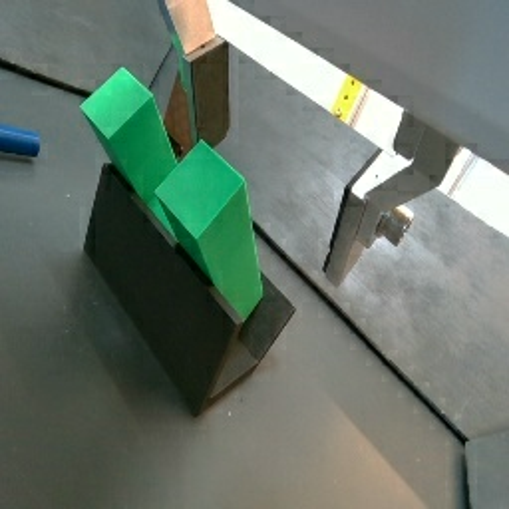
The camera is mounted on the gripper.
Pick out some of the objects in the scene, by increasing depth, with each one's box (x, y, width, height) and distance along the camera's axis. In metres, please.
green rectangular block: [155, 141, 107, 179]; 0.135 m
black block holder: [84, 165, 210, 251]; 0.159 m
green rectangular block: [82, 68, 95, 161]; 0.162 m
blue cylinder: [0, 123, 40, 34]; 0.233 m

